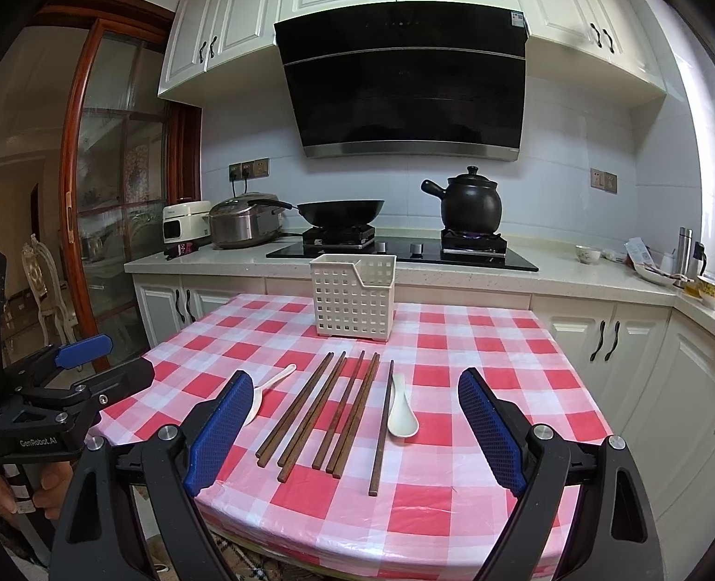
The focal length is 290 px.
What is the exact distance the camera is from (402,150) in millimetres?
1066

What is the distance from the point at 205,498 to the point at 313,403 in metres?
0.19

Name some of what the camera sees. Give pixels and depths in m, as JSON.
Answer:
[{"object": "red-and-white checked table", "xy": [517, 363], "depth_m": 0.424}, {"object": "white lattice utensil basket", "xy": [353, 298], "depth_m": 0.513}]

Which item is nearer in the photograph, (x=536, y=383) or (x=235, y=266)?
(x=536, y=383)

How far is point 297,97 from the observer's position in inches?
37.12

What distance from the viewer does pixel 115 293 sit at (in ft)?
3.58

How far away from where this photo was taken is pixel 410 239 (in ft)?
3.66

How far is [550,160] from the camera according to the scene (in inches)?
38.20

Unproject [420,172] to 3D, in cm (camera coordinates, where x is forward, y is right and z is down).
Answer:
(114.9, 27.3, -51.0)

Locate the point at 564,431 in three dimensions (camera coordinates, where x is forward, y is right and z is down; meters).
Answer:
(0.259, 0.264, 0.177)

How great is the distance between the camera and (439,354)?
0.48 meters

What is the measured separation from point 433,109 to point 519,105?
1.110 feet

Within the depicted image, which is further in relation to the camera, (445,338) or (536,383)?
(445,338)

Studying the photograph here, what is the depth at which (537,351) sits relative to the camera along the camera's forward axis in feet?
1.49

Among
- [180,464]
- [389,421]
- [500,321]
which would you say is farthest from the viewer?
[500,321]

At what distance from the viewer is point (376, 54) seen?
0.76m

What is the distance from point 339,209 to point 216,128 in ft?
3.56

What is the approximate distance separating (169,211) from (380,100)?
104.8cm
